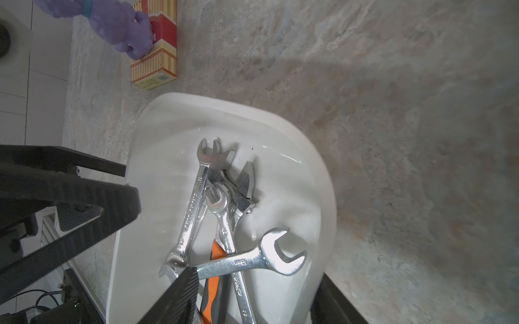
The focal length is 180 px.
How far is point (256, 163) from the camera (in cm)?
16.1
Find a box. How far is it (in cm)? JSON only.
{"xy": [154, 70], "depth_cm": 21.7}
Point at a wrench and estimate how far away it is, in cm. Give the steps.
Location: (219, 160)
Edge pixels: (167, 261), (219, 144)
Span in the image = sqrt((219 - 167)^2 + (261 - 144)^2) = 128 px
Real span: about 13.0 cm
Distance from the camera = focal length * real span / span in the image = 180 * 13.0 / 128 = 18.3 cm
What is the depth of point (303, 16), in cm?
14.8
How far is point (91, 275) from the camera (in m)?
0.363
